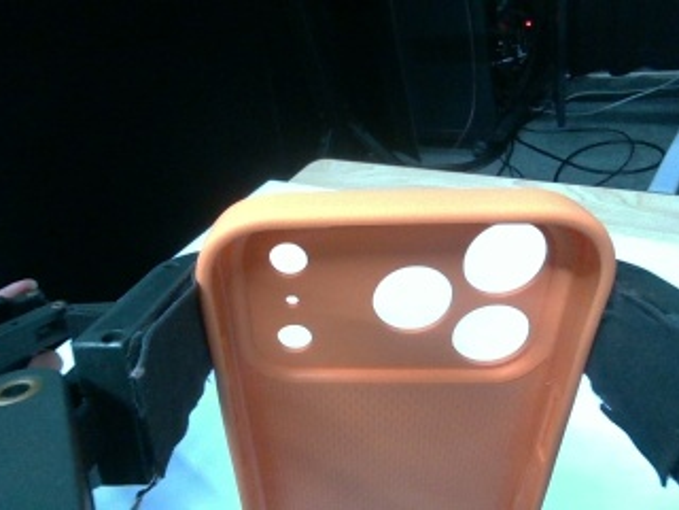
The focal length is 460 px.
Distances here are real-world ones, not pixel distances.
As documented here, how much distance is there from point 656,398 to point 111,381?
0.083 meters

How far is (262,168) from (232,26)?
418 millimetres

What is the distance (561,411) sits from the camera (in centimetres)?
9.3

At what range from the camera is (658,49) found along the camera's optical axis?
1.784 metres

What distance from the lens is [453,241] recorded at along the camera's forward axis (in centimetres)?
8.6

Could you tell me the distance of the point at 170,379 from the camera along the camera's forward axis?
0.244 feet

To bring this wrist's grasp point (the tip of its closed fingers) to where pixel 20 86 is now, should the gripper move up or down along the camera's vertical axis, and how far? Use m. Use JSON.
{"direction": "up", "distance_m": 0.337}

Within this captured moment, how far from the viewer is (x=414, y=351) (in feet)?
0.312

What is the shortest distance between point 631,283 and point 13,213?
111.6 cm

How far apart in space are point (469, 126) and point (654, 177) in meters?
0.605

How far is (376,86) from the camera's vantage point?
1.508 metres

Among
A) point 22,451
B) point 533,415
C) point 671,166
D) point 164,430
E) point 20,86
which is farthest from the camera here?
point 671,166

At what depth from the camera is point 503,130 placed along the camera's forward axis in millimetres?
1735

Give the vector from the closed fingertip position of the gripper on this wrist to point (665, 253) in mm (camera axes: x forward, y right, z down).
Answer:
(242, 245, -7)

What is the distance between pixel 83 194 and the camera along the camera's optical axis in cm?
104.9

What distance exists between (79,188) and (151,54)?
371 millimetres

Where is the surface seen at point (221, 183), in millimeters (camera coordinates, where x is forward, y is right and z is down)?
(1372, -348, -211)

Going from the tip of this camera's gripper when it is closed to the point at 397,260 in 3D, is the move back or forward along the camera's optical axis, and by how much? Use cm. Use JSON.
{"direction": "back", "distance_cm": 2.5}

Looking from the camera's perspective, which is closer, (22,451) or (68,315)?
(22,451)

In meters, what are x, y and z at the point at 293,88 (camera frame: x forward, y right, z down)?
(1.541, -0.151, -0.557)

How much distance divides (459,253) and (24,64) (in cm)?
110.6

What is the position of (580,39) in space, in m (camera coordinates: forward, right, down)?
(1.900, 1.009, -0.903)

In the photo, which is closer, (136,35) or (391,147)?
(136,35)

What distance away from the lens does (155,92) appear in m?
1.152

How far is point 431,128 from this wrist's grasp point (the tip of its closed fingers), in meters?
1.692

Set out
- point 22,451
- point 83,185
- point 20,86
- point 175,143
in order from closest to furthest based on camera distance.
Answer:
1. point 22,451
2. point 20,86
3. point 83,185
4. point 175,143

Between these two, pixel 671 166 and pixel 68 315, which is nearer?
pixel 68 315
